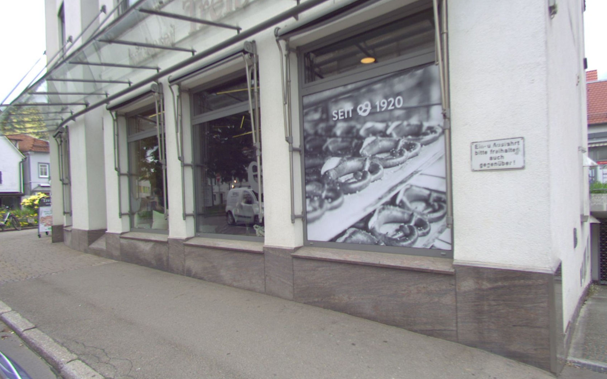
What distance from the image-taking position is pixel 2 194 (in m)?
33.2

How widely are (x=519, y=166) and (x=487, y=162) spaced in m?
0.23

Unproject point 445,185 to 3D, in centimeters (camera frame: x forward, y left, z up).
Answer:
(333, -132, 4)

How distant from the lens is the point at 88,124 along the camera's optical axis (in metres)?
8.54

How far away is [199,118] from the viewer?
5.78 meters

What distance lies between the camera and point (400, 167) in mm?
3604

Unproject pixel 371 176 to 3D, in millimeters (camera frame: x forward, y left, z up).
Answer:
(3802, -720, 138)

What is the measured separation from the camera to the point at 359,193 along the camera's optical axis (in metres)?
3.88

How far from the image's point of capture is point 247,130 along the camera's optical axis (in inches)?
174

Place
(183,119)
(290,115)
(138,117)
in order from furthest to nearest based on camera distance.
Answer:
1. (138,117)
2. (183,119)
3. (290,115)

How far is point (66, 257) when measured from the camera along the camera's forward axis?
26.3ft

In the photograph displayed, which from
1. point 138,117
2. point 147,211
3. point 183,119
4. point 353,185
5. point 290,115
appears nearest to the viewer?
point 353,185

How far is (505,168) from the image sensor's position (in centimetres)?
288

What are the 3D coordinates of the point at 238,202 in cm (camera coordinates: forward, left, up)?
(619, 111, -22)

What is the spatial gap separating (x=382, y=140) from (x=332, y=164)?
664mm

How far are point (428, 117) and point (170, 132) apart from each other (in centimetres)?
424

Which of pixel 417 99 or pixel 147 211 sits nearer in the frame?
pixel 417 99

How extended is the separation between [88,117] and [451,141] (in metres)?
8.45

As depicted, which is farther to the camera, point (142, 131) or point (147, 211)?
point (142, 131)

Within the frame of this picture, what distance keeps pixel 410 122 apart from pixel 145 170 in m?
6.21

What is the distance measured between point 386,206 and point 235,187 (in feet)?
9.61

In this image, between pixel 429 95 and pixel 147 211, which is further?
pixel 147 211

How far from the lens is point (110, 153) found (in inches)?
296
